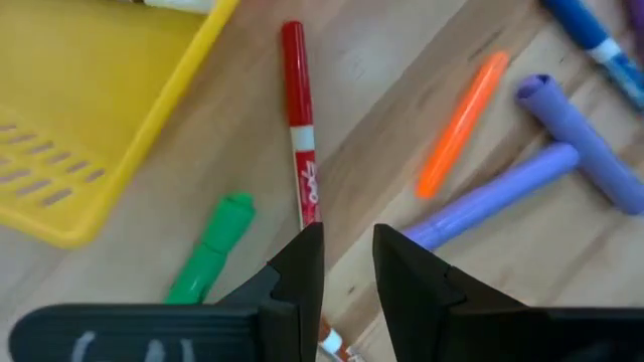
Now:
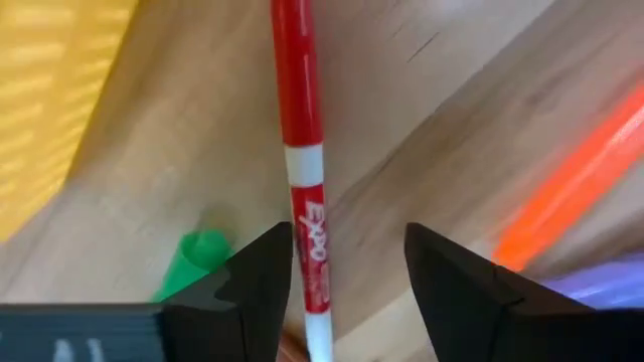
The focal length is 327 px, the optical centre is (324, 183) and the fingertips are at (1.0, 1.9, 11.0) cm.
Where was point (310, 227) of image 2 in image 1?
[308, 178]
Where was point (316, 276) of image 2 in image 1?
[312, 214]
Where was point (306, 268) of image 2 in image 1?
[305, 208]
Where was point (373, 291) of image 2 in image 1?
[348, 230]
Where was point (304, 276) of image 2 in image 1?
[304, 214]
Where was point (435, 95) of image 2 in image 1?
[367, 102]
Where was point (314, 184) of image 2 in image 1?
[310, 150]
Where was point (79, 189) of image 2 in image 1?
[140, 174]
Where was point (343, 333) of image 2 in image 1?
[329, 268]
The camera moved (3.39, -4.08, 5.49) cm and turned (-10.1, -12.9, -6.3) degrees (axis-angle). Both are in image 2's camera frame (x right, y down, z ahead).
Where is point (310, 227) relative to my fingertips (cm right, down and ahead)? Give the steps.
Same point in image 1: (308, 178)
Lens distortion: small
With the camera's turn undone = (308, 178) rotated by (10.1, 12.9, 6.3) degrees = (387, 121)
Shift in y = 121 - 227 = -106 px
Pixels from centre = 121 - 183 = -62 px
Depth = (focal length * move down - pixels from centre * move ahead) / shift = (327 * (-4.08) - (-62) * 5.49) / (-106) = (-1334.16 - (-340.38)) / (-106) = -993.78 / (-106) = 9.4 cm
Right of the camera = (x - centre x) * depth / focal length = (310 - 324) * 9.4 / 327 = -0.4 cm
Down from the camera = (y - centre y) * depth / focal length = (227 - 183) * 9.4 / 327 = 1.3 cm
Offset = (right, down, depth) - fingertips = (-0.4, 1.3, 9.4) - (1.0, 1.9, 11.0) = (-1.4, -0.6, -1.6) cm
If I closed now, would that point be between the fingertips? maybe
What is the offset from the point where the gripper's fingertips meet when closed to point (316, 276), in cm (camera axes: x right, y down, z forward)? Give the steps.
Same point in image 1: (312, 214)
Lens distortion: small
With the camera's turn undone = (312, 214) rotated by (10.1, 12.9, 6.3) degrees = (386, 159)
Shift in y = 159 - 276 = -117 px
Pixels from centre = 159 - 183 = -24 px
Depth = (focal length * move down - pixels from centre * move ahead) / shift = (327 * (-4.08) - (-24) * 5.49) / (-117) = (-1334.16 - (-131.76)) / (-117) = -1202.4 / (-117) = 10.3 cm
Right of the camera = (x - centre x) * depth / focal length = (316 - 324) * 10.3 / 327 = -0.3 cm
Down from the camera = (y - centre y) * depth / focal length = (276 - 183) * 10.3 / 327 = 2.9 cm
Offset = (right, down, depth) - fingertips = (-0.3, 2.9, 10.3) - (1.0, 1.9, 11.0) = (-1.3, 1.0, -0.7) cm
If I closed now, would that point be between the fingertips? yes
